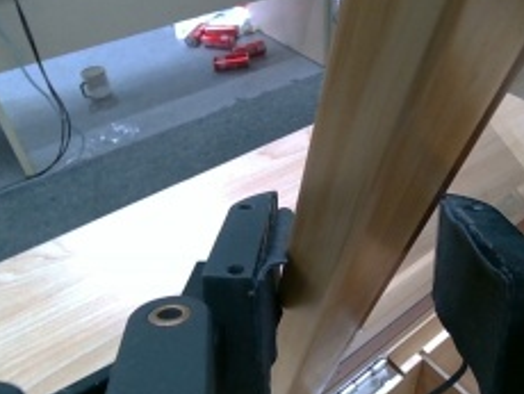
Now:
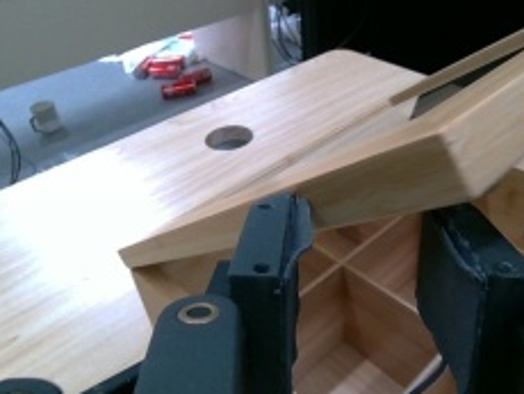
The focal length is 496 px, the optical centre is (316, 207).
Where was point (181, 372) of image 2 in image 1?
on the gripper
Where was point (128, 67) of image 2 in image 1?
[180, 33]
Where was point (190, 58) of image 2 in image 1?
[244, 27]
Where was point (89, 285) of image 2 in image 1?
hidden
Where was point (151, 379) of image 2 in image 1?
on the gripper
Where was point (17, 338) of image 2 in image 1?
out of view
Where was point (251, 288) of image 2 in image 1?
on the gripper
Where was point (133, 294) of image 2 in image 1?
out of view
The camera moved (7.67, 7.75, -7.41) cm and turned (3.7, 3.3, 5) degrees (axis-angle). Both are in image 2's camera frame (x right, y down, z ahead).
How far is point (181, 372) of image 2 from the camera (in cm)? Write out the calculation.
Match in image 1: it moves with the camera, so can't triangulate
Depth ~ 5.7 cm
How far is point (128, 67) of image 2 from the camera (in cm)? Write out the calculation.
Match in image 1: (180, 33)
Lens distortion: small
Corrected for the turn = (180, 33) rotated by (-3.7, -3.3, -5) degrees = (138, 79)
Parallax in y = 79 - 67 = 12 px
Pixels from centre = 79 - 207 = -128 px
Depth = (focal length * move down - pixels from centre * move ahead) / parallax = (496 * 7.75 - (-128) * (-7.41)) / 12 = (3844 - 948.48) / 12 = 2895.52 / 12 = 241.3 cm
